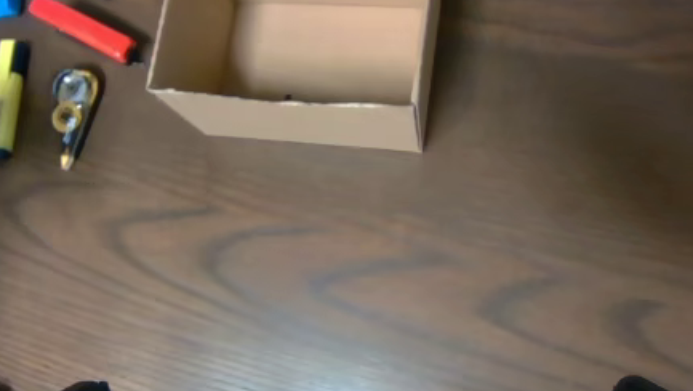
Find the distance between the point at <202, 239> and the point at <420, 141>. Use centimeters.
Approx. 20.0 cm.
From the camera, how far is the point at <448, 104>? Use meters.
Approx. 0.432 m.
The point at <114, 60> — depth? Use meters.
Approx. 0.499 m.
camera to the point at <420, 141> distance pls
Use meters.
Approx. 0.404 m.
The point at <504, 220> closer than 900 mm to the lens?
Yes.
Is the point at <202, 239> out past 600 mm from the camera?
No.
